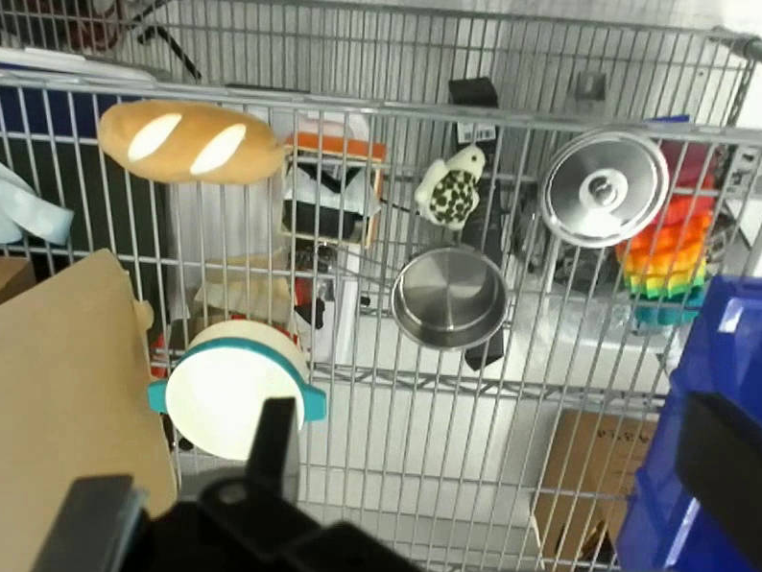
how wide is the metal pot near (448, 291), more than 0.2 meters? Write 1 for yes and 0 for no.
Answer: 0
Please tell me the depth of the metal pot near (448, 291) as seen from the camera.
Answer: About 610 millimeters.
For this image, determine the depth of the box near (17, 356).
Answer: Looks like 539 millimeters.
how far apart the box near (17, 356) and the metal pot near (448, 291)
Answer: About 349 millimeters.
